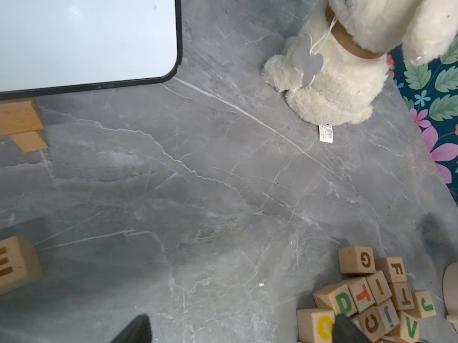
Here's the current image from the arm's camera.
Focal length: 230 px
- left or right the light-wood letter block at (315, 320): Right
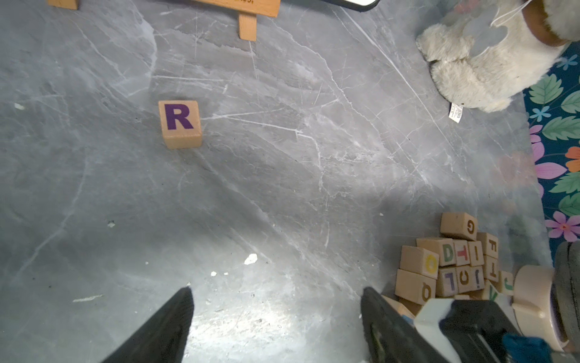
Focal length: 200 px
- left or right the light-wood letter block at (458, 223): Right
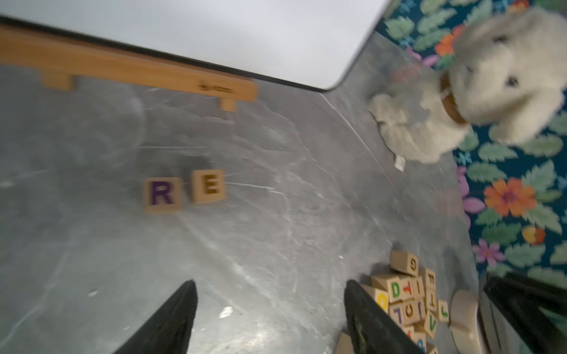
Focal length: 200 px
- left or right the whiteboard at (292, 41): Right
